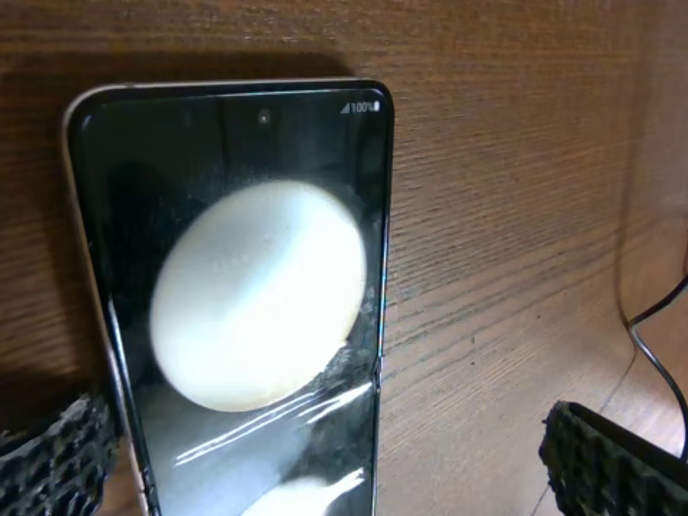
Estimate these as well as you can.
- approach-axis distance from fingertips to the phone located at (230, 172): 0.014 m.
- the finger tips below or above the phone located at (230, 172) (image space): Below.
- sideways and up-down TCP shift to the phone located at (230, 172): 0.019 m to the left and 0.049 m up.
